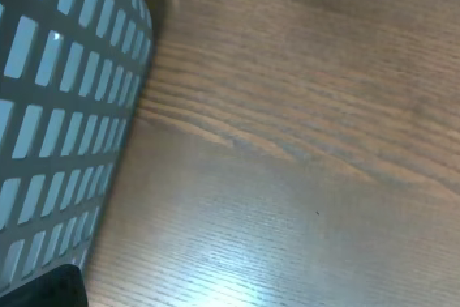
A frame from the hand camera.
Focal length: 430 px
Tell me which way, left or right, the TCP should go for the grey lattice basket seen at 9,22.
From what I can see, left.
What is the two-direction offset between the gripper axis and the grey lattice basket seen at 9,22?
It's 11.1 cm left and 4.0 cm up.
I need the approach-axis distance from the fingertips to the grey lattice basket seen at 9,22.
Approximately 10.3 cm.
